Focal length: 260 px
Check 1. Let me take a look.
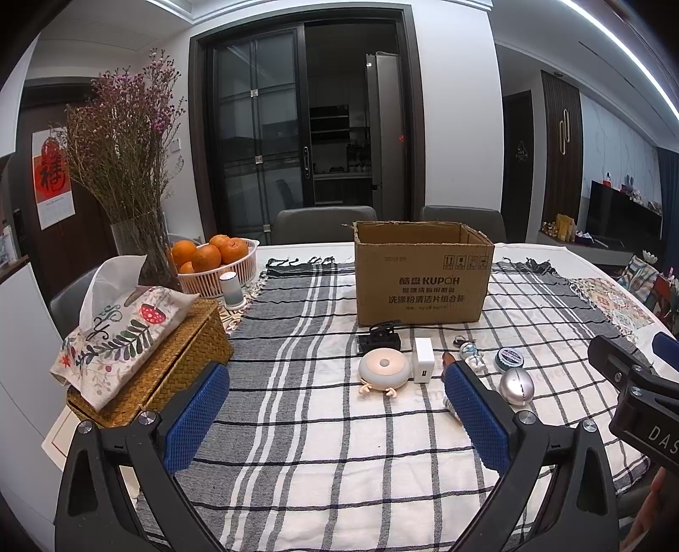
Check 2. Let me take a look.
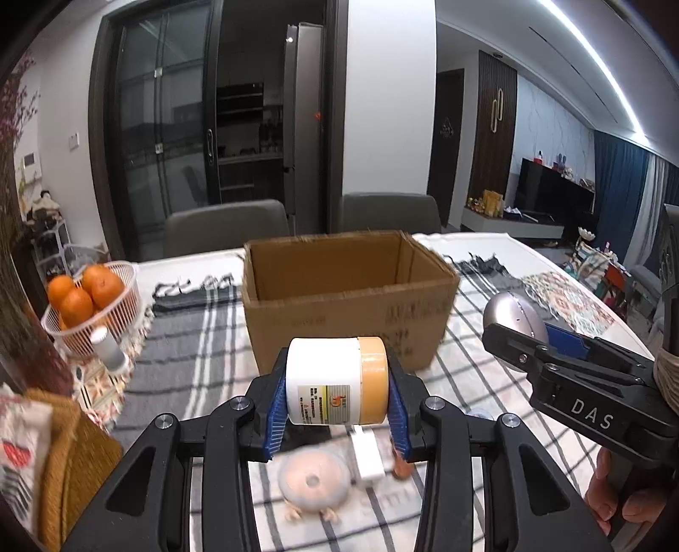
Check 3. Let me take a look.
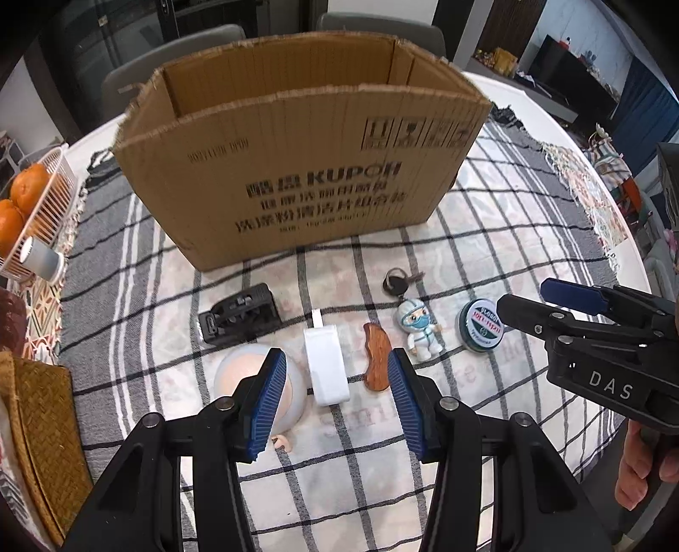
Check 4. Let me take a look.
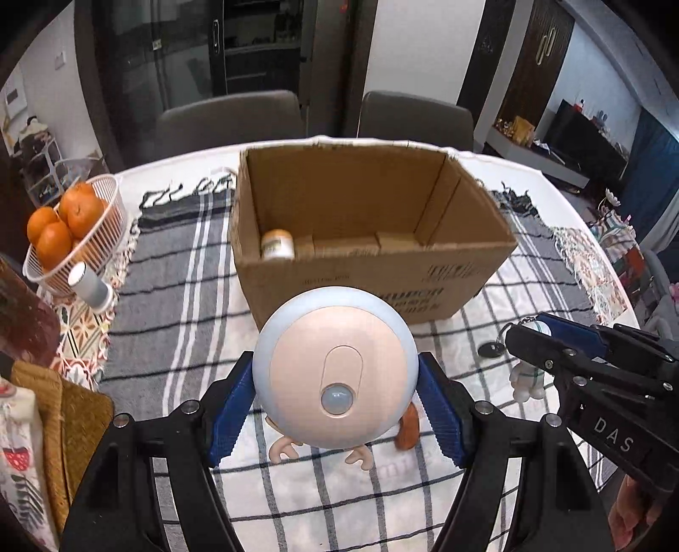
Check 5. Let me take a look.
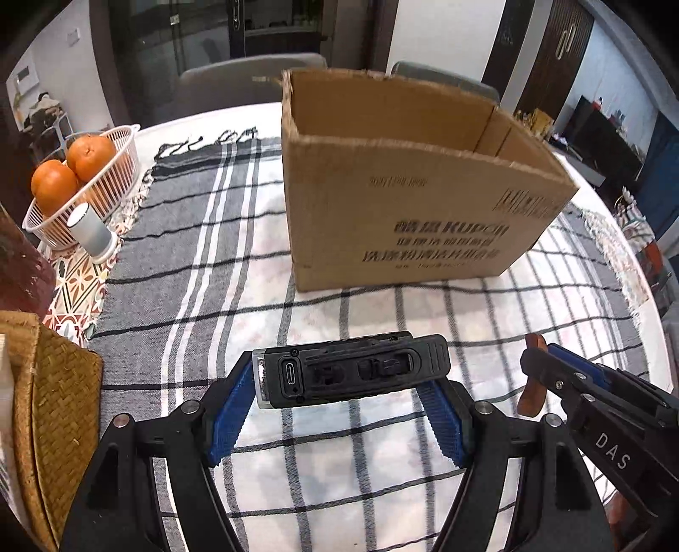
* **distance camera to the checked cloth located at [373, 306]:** 23.6 cm
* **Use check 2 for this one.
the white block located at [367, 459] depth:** 20.7 cm
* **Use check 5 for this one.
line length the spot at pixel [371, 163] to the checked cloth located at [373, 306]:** 14.1 cm
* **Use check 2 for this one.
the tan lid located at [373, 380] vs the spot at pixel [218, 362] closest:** the tan lid located at [373, 380]
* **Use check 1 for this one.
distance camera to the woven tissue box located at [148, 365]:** 24.7 cm
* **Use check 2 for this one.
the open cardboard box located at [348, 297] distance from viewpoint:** 23.5 cm
